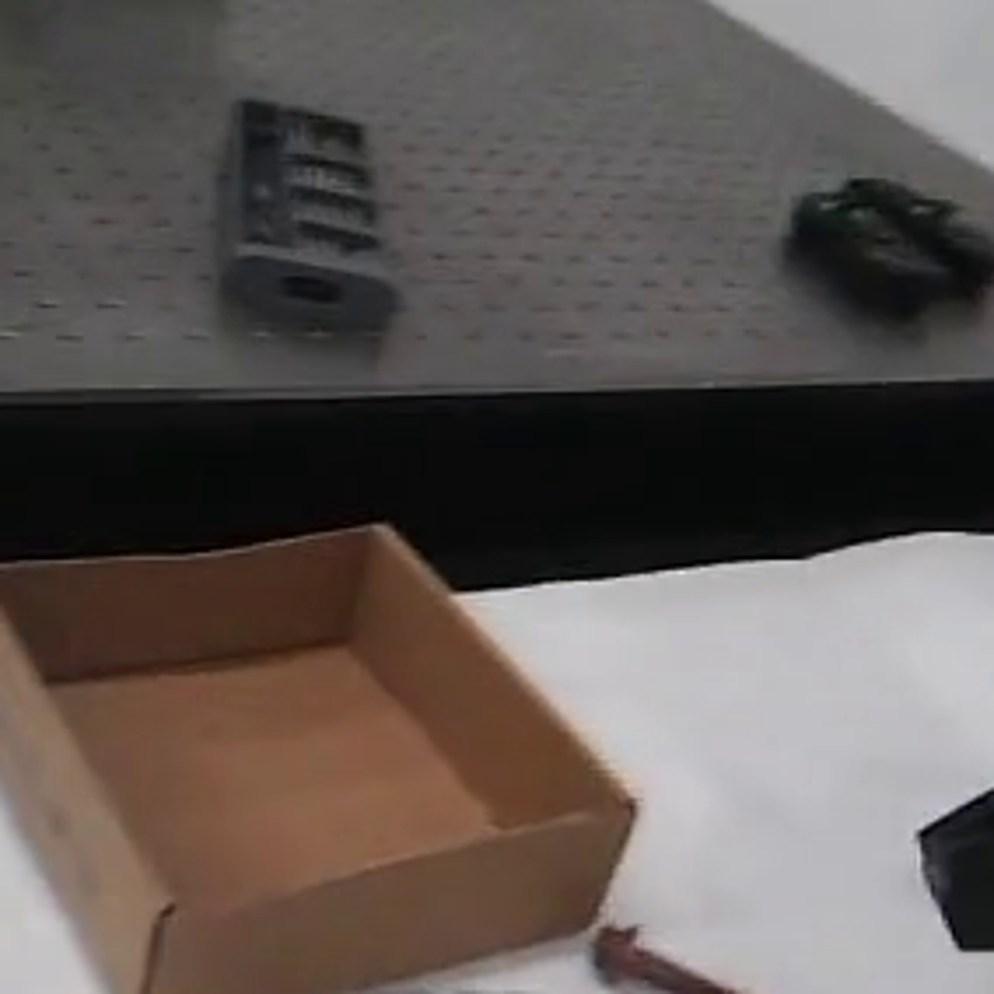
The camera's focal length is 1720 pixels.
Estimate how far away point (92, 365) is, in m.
0.606
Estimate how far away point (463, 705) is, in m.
0.546
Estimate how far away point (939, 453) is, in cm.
82.4
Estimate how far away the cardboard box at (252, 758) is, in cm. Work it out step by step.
Actual size ≈ 15.5 cm
Opposite edges: (20, 815), (533, 690)
Size in the image = √((533 − 20)² + (815 − 690)²) = 528 px
Depth = focal length × actual size / size in the image = 1720 × 15.5 / 528 = 50.5 cm
